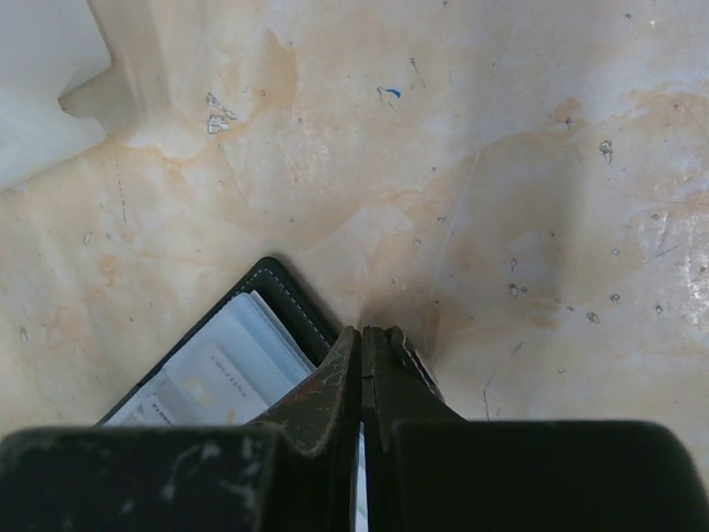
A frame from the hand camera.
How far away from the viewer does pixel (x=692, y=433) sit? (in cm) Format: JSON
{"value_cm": 12.0}
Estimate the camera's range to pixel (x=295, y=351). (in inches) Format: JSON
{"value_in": 6.2}
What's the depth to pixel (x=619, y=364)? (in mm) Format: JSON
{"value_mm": 122}
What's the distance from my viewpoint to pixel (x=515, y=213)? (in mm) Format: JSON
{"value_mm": 121}
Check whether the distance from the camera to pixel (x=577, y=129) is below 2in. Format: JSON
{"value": false}
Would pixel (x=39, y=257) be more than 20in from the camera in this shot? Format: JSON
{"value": false}
